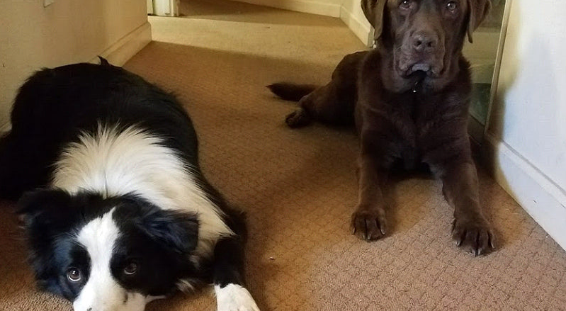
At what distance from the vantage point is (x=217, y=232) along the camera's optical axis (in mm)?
1440

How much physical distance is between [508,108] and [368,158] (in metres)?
0.48

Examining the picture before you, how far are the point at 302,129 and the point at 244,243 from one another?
941 mm

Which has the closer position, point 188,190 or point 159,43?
point 188,190

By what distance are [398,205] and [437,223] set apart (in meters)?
0.14

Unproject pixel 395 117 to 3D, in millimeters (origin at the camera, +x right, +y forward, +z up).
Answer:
(355, 1873, 119)

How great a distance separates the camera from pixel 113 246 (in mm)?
1161

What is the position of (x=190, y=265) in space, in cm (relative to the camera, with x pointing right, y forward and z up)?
(-21, 133, -25)

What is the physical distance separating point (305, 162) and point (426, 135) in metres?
0.44

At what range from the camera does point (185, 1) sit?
15.9 feet

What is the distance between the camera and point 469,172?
1.77 meters

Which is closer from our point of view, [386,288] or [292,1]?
[386,288]

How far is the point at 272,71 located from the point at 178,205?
1814mm

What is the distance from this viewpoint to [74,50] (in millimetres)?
2466

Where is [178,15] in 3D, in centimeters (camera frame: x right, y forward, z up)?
(-78, 431, 103)

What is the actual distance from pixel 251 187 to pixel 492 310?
814 millimetres

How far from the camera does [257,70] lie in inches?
122

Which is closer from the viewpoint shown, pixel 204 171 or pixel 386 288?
pixel 386 288

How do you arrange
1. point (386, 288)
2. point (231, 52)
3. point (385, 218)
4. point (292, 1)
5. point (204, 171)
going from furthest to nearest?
point (292, 1), point (231, 52), point (204, 171), point (385, 218), point (386, 288)

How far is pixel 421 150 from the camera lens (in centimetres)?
187

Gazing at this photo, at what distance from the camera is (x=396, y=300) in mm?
1359

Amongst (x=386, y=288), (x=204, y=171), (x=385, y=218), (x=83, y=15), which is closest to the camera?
(x=386, y=288)

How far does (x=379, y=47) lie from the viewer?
6.40 feet
